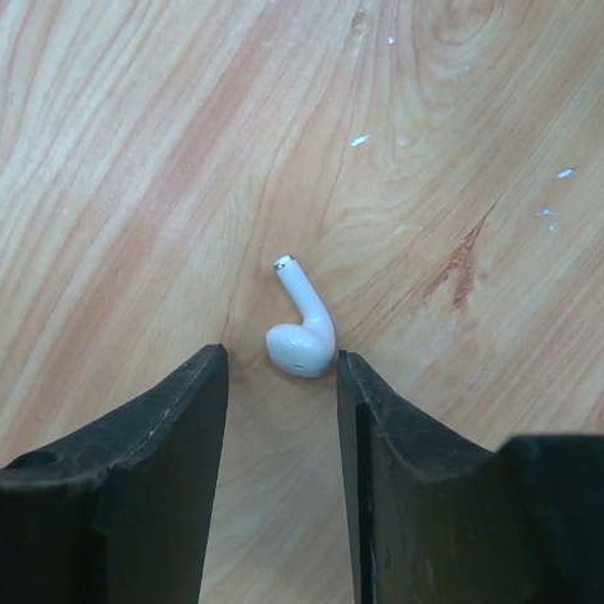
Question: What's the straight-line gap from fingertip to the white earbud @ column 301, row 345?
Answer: 0.9 cm

